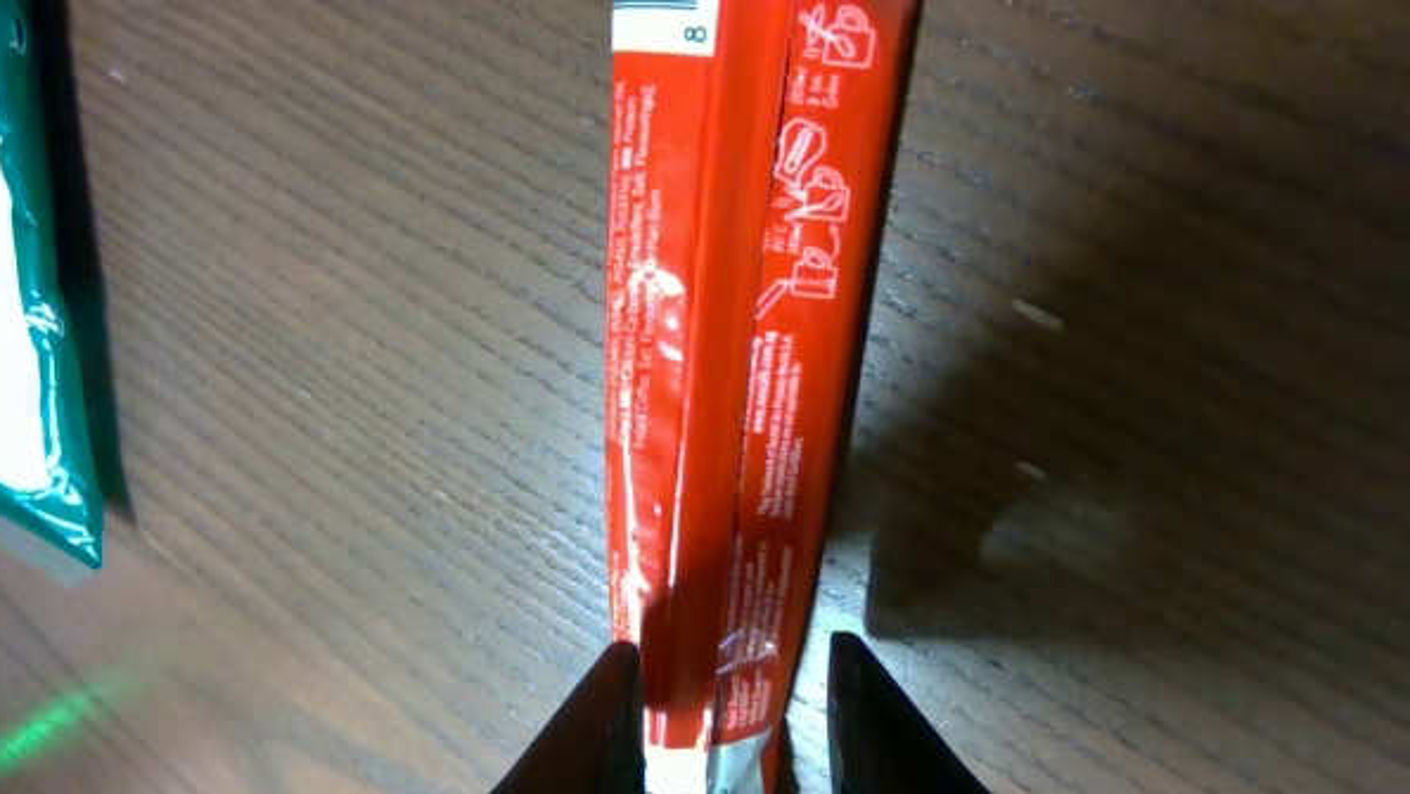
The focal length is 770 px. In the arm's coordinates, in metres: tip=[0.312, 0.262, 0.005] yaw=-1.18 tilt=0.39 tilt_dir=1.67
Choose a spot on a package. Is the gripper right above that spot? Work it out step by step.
Package: at (34, 496)
Spot straight below the gripper: (720, 704)
Error right in the picture ≈ -0.157 m
Error up in the picture ≈ -0.001 m
Picture right, in the arm's axes = (cos(yaw), sin(yaw)) = (cos(-1.18), sin(-1.18)) = (0.381, -0.925)
Picture up, in the arm's axes = (-sin(yaw), cos(yaw)) = (0.925, 0.381)
Move = error right × picture right + error up × picture up = -0.157 × (0.381, -0.925) + (-0.001) × (0.925, 0.381) = (-0.061, 0.145) m
Goal = tip + move = (0.312, 0.262) + (-0.061, 0.145) = (0.251, 0.407) m
Distance to move = √((-0.061)² + 0.145²) = 0.157 m
Lined up (within 0.02 m)? 0.157 ≥ 0.02, so no
